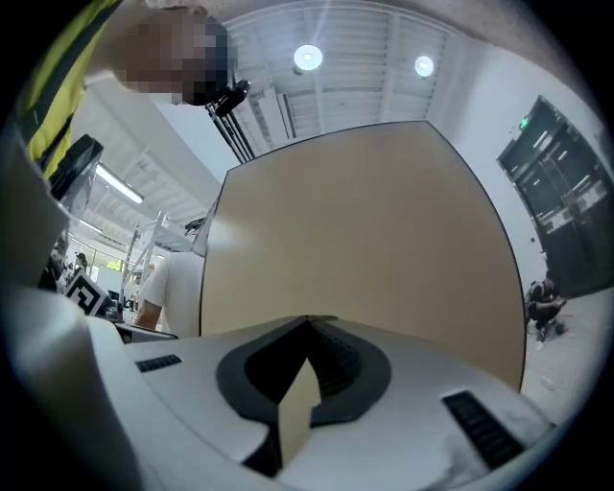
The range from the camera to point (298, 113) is 3.08 metres.
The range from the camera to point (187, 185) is 1.38 metres.
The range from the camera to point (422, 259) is 0.25 metres.
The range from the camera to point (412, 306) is 0.23 metres.
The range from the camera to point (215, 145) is 1.38 metres.
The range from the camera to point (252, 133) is 3.22 metres.
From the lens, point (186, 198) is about 2.10 metres away.
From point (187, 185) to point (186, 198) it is 1.03 metres.
